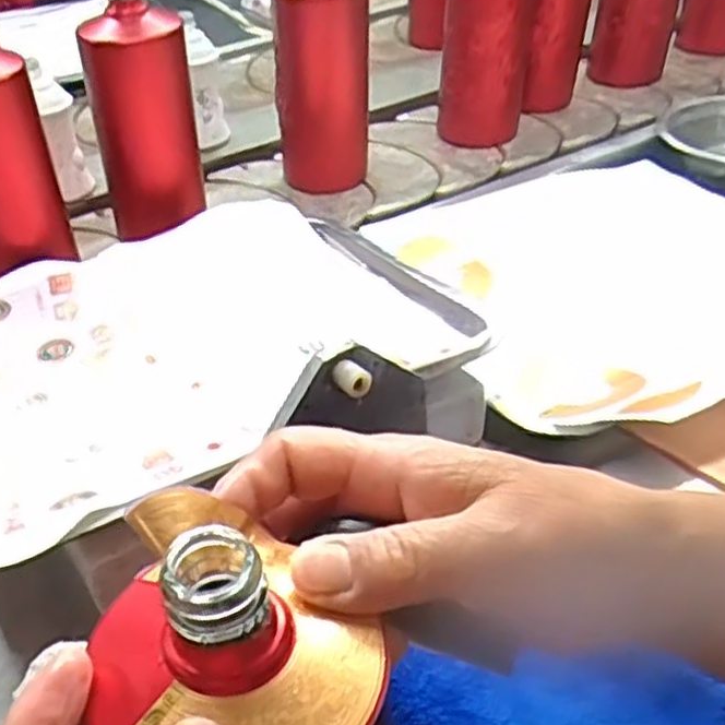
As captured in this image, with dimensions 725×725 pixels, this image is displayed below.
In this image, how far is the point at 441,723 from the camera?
1.062 ft

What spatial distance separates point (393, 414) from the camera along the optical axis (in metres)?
0.44

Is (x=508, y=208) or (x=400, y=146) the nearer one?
(x=508, y=208)

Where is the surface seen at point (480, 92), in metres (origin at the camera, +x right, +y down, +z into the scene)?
(0.116, -0.268, 0.856)

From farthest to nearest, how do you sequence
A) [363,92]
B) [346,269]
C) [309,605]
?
[363,92]
[346,269]
[309,605]

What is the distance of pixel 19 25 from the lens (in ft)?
3.54

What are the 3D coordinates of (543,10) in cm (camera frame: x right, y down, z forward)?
(18.4, -36.2, 90.0)

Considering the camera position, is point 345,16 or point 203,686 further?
point 345,16

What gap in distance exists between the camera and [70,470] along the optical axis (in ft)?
1.49

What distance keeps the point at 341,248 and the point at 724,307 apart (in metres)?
0.37

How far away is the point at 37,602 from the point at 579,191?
0.60m

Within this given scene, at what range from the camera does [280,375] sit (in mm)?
518

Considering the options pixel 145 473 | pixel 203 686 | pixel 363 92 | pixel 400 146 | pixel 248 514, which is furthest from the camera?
pixel 400 146

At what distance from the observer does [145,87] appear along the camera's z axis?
25.59 inches

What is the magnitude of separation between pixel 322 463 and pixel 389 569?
0.04 meters

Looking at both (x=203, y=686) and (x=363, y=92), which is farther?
(x=363, y=92)

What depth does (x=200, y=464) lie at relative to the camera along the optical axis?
442 millimetres

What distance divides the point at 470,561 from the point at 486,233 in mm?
568

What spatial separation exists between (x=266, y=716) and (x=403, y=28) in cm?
113.4

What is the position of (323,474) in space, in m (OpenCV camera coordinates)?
(-0.012, 0.034, 0.247)

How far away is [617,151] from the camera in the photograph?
2.715ft

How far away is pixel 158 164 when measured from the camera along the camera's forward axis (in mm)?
699

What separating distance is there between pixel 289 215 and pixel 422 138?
267 mm
